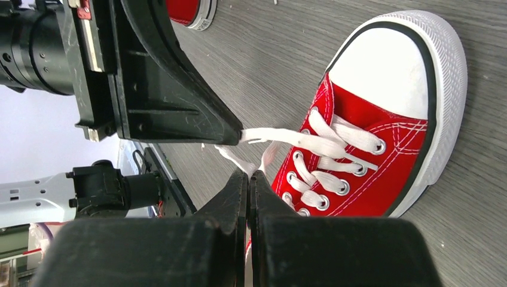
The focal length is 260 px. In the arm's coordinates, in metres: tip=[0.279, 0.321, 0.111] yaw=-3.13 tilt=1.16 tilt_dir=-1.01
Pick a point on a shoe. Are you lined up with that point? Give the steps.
Shoe: pixel (191, 12)
Where the gripper would land, going straight down: (300, 169)
Offset right in the picture ≈ -0.183 m
Offset up in the picture ≈ 0.185 m
Picture right, in the arm's axes = (cos(yaw), sin(yaw)) = (cos(-3.13), sin(-3.13)) = (-1.000, -0.012)
Picture up, in the arm's axes = (-sin(yaw), cos(yaw)) = (0.012, -1.000)
Move = offset right × picture right + offset up × picture up = -0.183 × (-1.000, -0.012) + 0.185 × (0.012, -1.000) = (0.185, -0.183) m
New position = tip + move = (0.279, 0.321) + (0.185, -0.183) = (0.464, 0.138) m
Length of the move = √(0.185² + (-0.183)²) = 0.260 m
Lined up (within 0.02 m)? 0.260 ≥ 0.02, so no
